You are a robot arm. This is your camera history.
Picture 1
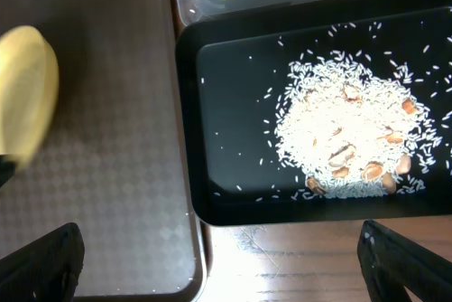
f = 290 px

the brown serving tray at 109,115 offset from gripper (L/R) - Left by 117mm.
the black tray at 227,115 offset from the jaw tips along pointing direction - 211mm.
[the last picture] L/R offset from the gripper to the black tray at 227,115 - Right by 11mm.
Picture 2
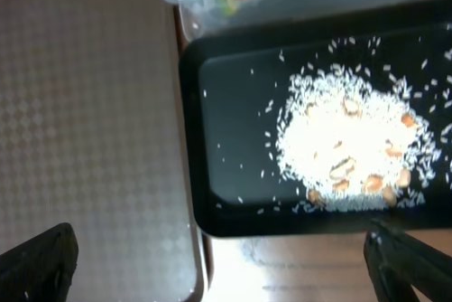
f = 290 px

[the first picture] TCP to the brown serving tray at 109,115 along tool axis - 232mm.
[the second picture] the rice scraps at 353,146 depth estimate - 278mm.
